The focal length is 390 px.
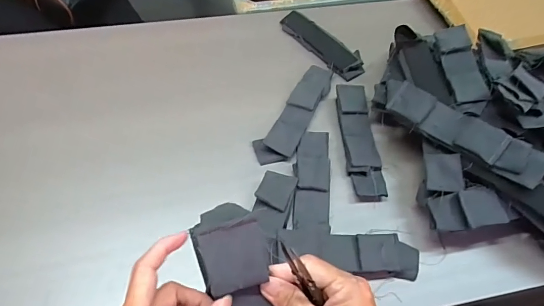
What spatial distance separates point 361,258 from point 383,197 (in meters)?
0.107

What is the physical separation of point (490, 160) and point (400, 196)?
0.391ft

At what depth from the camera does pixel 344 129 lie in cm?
57.7

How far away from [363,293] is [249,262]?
0.085m

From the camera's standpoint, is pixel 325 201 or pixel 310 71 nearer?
pixel 325 201

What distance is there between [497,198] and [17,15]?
3.089 ft

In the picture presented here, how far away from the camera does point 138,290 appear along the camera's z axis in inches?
10.15

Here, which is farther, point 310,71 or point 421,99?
point 310,71

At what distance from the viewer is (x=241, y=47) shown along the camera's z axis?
0.703 meters

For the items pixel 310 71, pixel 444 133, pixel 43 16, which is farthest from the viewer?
pixel 43 16

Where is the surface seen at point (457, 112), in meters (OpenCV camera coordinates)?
(0.240, -0.052, 0.498)

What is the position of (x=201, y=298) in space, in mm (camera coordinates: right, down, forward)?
(-55, 114, 301)

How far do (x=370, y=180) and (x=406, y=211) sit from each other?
0.204ft

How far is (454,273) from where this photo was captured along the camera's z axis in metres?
0.470

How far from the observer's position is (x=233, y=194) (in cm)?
52.2

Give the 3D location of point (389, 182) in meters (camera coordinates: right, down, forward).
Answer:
(0.166, 0.042, 0.542)

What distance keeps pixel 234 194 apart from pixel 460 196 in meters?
0.285

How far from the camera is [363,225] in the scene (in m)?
0.495

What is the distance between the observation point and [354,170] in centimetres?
53.6

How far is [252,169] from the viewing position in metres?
0.545

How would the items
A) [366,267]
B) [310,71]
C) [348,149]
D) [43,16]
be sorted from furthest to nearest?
[43,16] > [310,71] > [348,149] > [366,267]

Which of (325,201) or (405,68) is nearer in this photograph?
(325,201)

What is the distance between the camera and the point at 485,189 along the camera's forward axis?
470 mm
